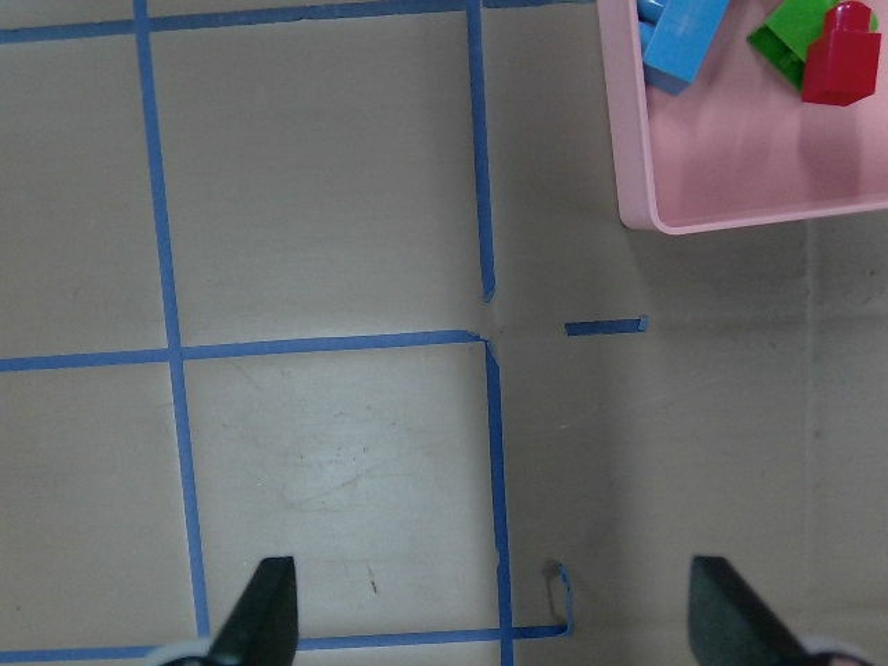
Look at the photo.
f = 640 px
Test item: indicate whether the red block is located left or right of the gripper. right
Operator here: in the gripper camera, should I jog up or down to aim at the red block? up
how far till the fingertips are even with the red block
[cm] 26.4
